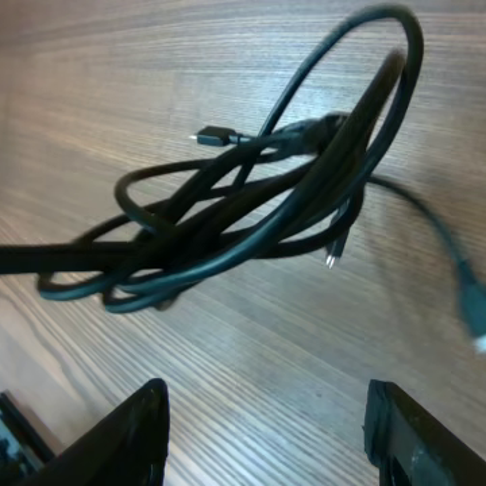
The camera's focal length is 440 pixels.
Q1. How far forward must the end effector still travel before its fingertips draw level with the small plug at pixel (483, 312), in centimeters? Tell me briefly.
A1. 12.5 cm in the pointing direction.

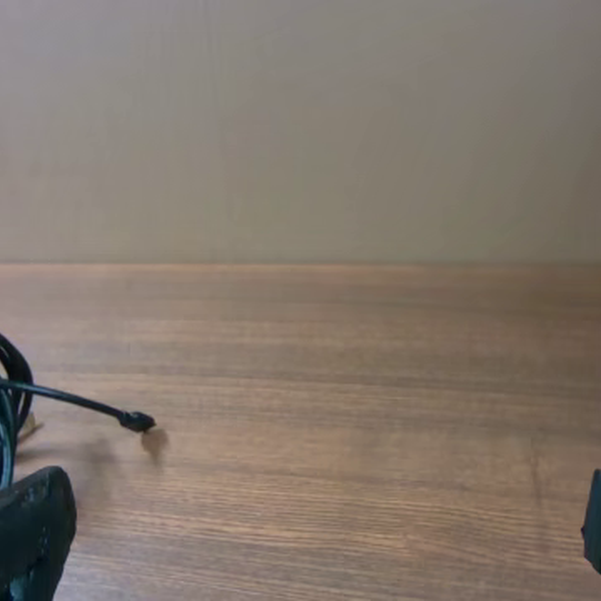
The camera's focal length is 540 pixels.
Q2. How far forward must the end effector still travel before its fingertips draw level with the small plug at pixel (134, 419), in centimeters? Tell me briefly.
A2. 23.7 cm in the pointing direction.

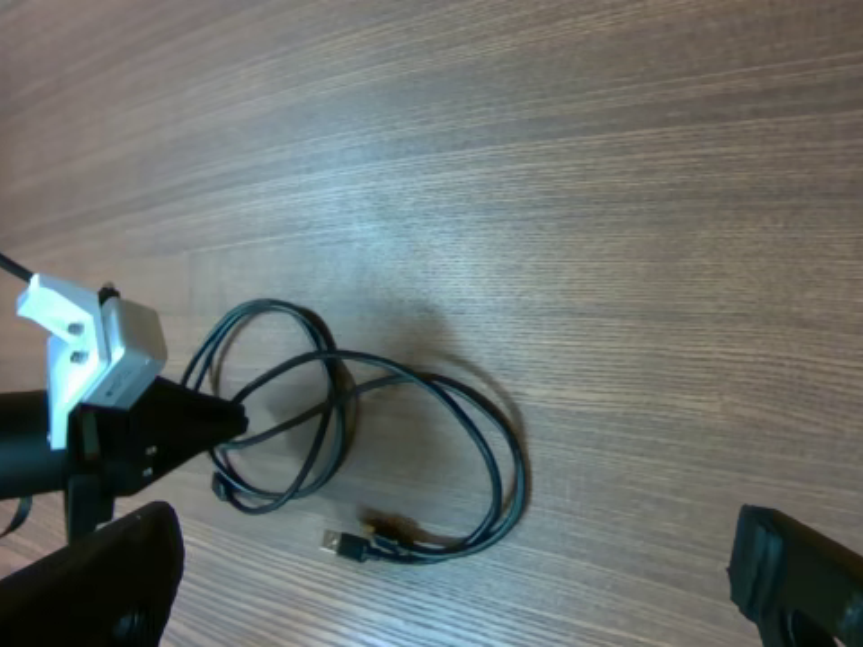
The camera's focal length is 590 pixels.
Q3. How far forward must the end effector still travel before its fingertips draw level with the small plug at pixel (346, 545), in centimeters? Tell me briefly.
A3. 22.0 cm in the pointing direction.

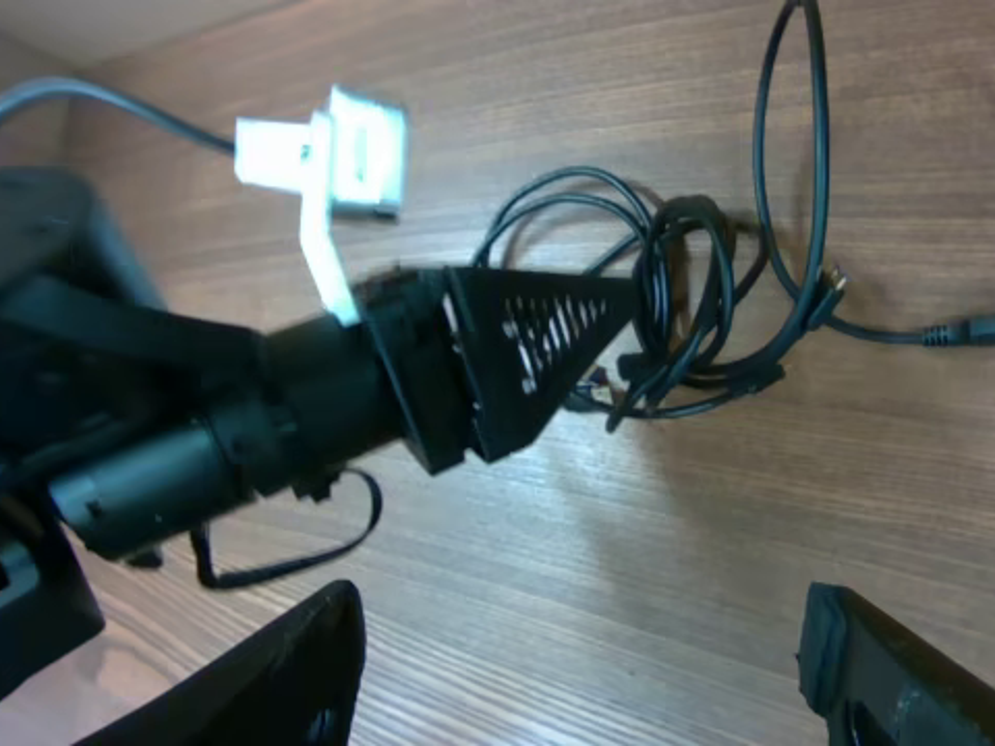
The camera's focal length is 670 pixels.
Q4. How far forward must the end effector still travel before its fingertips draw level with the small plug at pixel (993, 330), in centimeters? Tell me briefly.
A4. 21.5 cm in the pointing direction.

